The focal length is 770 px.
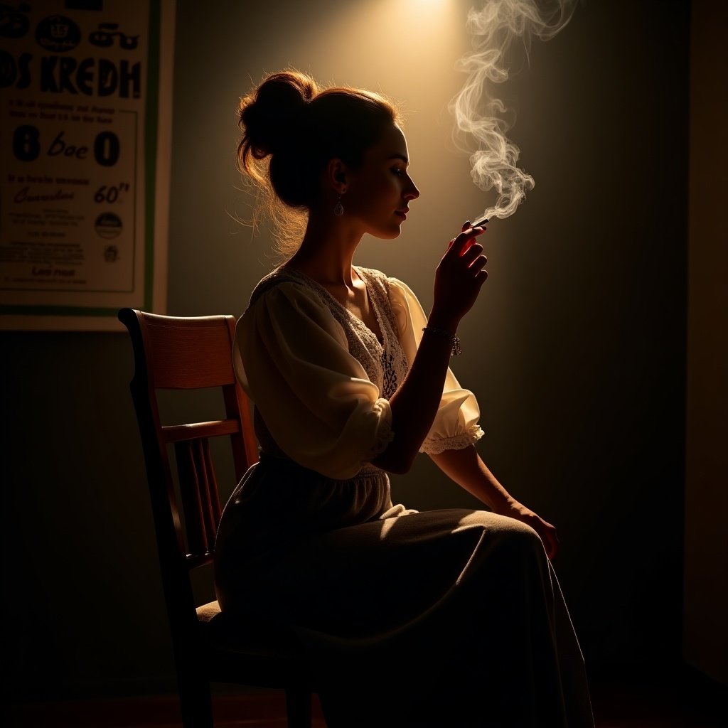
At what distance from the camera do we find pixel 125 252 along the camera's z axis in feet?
7.09

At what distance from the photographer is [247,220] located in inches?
87.7

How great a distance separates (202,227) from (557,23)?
1.23 meters

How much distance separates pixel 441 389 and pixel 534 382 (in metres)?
1.15

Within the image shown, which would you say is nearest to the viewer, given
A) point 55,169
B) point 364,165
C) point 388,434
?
point 388,434

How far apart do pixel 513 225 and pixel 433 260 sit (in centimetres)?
28

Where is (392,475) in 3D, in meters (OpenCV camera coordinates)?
(0.09, 0.33, 2.28)

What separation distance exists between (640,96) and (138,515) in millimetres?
1963

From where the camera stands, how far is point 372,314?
1604mm

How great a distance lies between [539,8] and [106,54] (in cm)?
128

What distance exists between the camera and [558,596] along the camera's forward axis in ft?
3.84

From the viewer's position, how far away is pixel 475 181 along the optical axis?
231 cm

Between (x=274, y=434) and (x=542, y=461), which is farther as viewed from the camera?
(x=542, y=461)

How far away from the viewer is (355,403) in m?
1.23

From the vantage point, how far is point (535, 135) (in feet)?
7.68

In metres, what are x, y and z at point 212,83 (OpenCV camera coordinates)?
(-0.43, -0.80, 2.20)

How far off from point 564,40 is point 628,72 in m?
0.22

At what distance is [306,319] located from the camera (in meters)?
1.32

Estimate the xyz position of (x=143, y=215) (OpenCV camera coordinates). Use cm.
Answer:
(-62, -42, 217)

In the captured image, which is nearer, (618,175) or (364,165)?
(364,165)

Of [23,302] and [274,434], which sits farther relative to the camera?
[23,302]

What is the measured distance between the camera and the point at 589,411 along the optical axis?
94.2 inches

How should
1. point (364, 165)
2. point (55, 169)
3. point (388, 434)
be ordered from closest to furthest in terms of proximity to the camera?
point (388, 434), point (364, 165), point (55, 169)
